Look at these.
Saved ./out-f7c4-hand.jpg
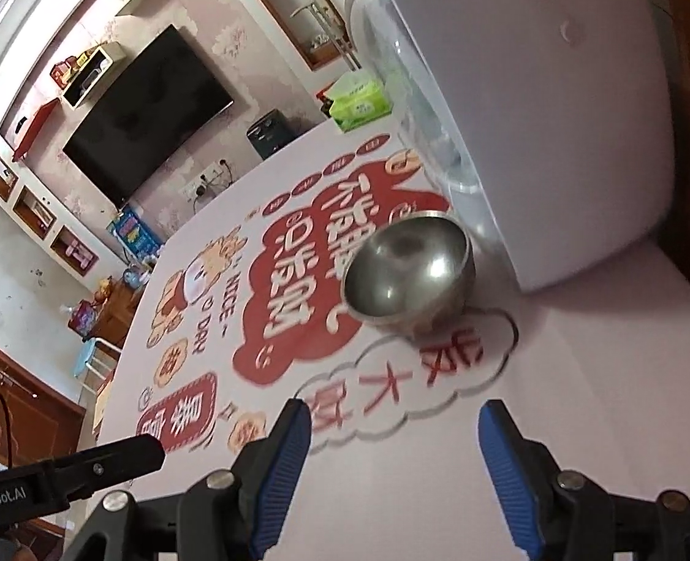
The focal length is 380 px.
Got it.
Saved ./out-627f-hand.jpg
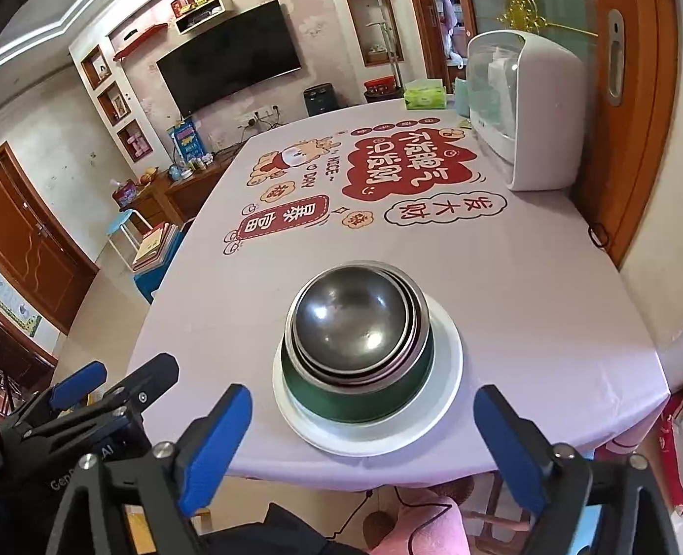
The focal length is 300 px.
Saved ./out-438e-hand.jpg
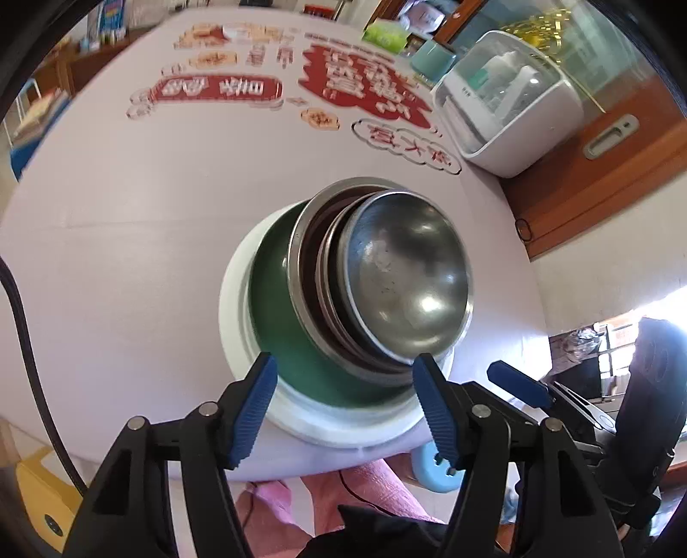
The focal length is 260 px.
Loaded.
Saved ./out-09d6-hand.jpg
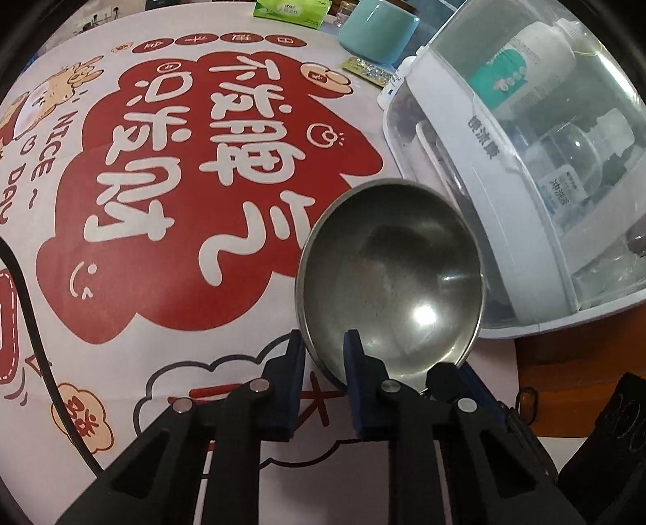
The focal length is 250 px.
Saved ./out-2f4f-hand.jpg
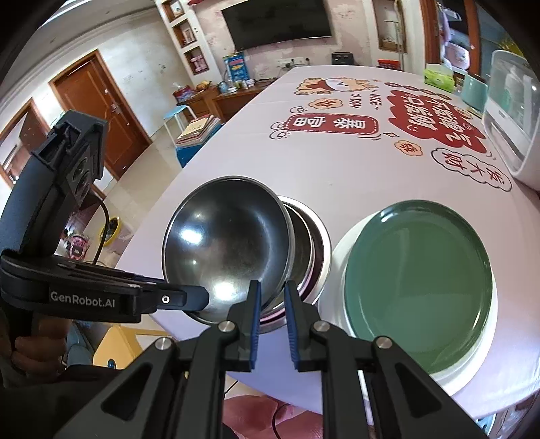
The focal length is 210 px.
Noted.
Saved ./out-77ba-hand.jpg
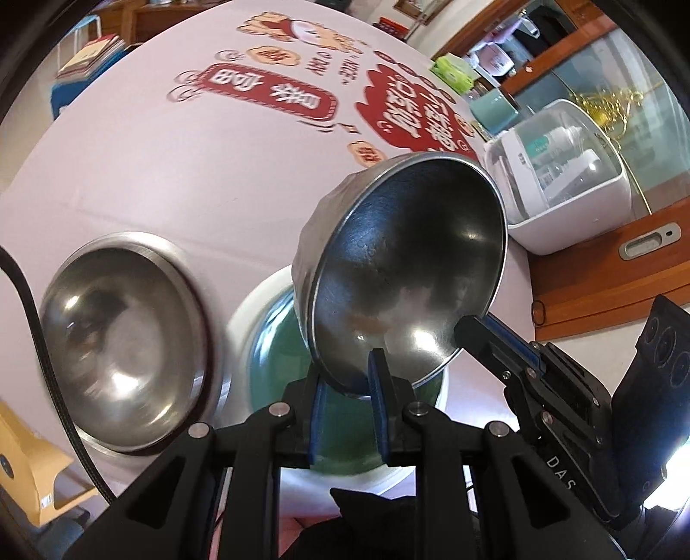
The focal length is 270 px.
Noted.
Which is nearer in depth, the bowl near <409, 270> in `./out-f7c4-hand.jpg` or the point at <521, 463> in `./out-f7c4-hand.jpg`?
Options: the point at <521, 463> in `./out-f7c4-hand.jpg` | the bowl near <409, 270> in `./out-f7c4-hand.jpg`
the point at <521, 463> in `./out-f7c4-hand.jpg`
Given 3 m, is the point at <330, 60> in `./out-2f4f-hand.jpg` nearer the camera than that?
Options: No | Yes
Yes
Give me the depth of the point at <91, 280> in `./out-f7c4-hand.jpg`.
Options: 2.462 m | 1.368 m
2.462 m
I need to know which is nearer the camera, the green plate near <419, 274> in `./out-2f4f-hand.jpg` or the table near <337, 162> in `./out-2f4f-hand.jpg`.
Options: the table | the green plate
the green plate
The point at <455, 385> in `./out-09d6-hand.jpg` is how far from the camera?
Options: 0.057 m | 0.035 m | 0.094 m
0.094 m
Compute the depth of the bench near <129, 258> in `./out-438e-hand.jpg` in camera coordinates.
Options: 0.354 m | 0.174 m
0.174 m
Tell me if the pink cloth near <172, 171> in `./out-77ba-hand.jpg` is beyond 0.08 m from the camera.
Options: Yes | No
Yes
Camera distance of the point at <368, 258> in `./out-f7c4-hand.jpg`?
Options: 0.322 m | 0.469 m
0.322 m
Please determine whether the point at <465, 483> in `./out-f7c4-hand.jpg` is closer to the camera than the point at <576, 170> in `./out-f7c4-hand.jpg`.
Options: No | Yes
No
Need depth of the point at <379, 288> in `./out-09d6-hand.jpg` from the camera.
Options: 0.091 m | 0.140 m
0.140 m
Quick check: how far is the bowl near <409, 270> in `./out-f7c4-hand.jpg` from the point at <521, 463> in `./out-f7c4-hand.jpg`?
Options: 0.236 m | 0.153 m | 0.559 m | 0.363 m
0.236 m
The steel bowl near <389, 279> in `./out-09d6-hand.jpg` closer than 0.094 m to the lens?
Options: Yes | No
No
